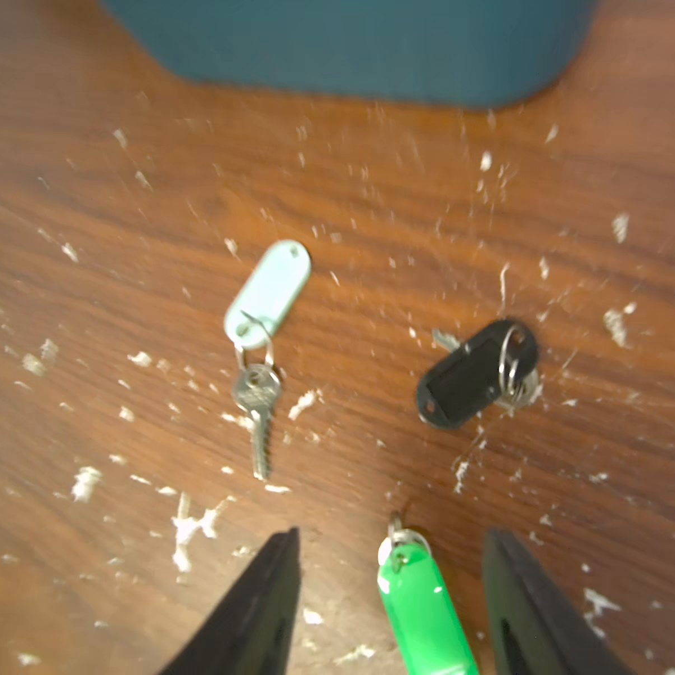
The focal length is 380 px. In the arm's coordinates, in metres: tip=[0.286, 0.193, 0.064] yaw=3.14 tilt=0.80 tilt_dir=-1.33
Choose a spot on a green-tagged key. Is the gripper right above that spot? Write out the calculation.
Green-tagged key: at (424, 622)
Where the gripper would land: (403, 528)
Error right in the image ≈ 0.007 m
Error up in the image ≈ -0.026 m
Image right, in the arm's axes = (cos(yaw), sin(yaw)) = (cos(3.14), sin(3.14)) = (-1.000, 0.002)
Image up, in the arm's axes = (-sin(yaw), cos(yaw)) = (-0.002, -1.000)
Move = error right × image right + error up × image up = 0.007 × (-1.000, 0.002) + (-0.026) × (-0.002, -1.000) = (-0.007, 0.026) m
Goal = tip + move = (0.286, 0.193) + (-0.007, 0.026) = (0.279, 0.219) m
Length of the move = √((-0.007)² + 0.026²) = 0.027 m
Lined up (within 0.02 m)? 0.027 ≥ 0.02, so no
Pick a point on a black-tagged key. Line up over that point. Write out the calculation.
Black-tagged key: at (462, 383)
Where the gripper would land: (403, 528)
Error right in the image ≈ 0.024 m
Error up in the image ≈ 0.048 m
Image right, in the arm's axes = (cos(yaw), sin(yaw)) = (cos(3.14), sin(3.14)) = (-1.000, 0.002)
Image up, in the arm's axes = (-sin(yaw), cos(yaw)) = (-0.002, -1.000)
Move = error right × image right + error up × image up = 0.024 × (-1.000, 0.002) + 0.048 × (-0.002, -1.000) = (-0.024, -0.048) m
Goal = tip + move = (0.286, 0.193) + (-0.024, -0.048) = (0.262, 0.145) m
Length of the move = √((-0.024)² + (-0.048)²) = 0.054 m
Lined up before the move (within 0.02 m)? 0.054 ≥ 0.02, so no
